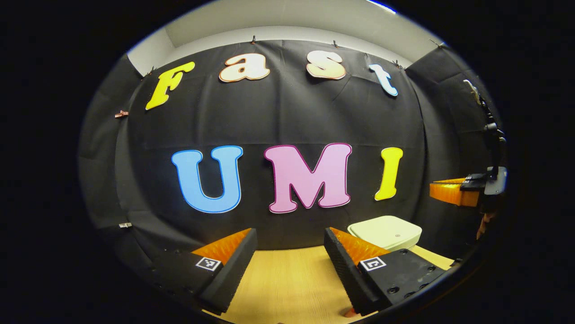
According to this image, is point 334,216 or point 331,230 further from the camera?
point 334,216

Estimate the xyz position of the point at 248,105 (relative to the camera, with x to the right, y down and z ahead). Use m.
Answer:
(-0.162, -0.274, 0.511)

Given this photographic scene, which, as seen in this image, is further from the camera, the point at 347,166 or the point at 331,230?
the point at 347,166

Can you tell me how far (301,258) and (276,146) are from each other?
2.004 ft

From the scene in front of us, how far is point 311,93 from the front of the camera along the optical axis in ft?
1.725

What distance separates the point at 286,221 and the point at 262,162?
0.302 metres

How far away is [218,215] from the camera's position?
55.4 centimetres

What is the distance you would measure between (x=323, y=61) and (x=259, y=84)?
34.6cm

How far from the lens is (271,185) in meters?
0.548

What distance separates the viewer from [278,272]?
1.536ft

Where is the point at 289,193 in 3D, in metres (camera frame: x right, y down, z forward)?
(0.002, 0.121, 0.557)

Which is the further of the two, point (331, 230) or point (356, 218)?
point (356, 218)

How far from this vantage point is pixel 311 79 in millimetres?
522

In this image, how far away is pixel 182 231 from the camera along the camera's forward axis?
0.548 m

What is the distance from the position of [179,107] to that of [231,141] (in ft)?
1.193

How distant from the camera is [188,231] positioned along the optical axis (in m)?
0.557

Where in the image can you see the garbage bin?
[385, 231]

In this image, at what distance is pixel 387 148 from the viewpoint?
565 millimetres

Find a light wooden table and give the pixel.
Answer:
(287, 279)
